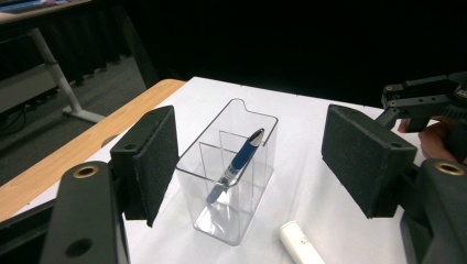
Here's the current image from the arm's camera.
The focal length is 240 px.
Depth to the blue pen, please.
8.1 inches
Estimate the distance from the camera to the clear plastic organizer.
8.8 inches
